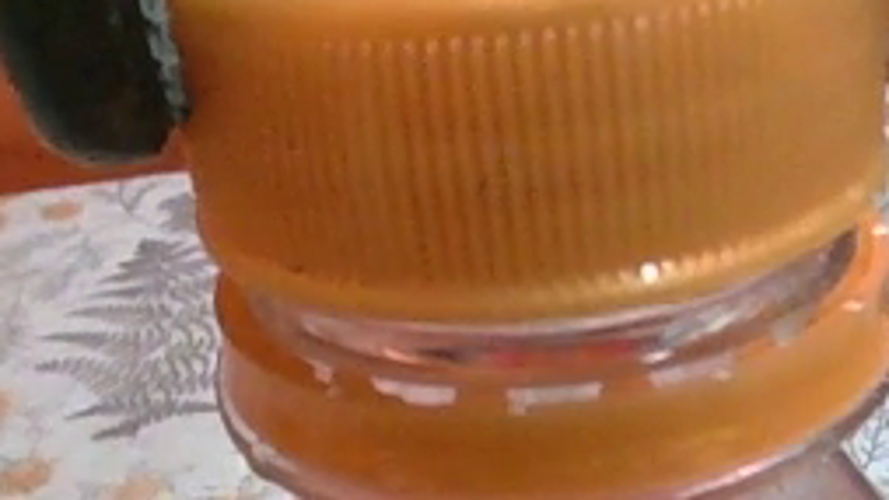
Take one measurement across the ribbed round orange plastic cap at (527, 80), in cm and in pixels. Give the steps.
Real span: about 3.0 cm
Edges: (197, 114), (883, 44)
Apparent span = sqrt((883 - 197)^2 + (114 - 44)^2) = 690 px
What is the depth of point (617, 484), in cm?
5.9
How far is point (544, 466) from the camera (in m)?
0.058
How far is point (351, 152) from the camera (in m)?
0.056
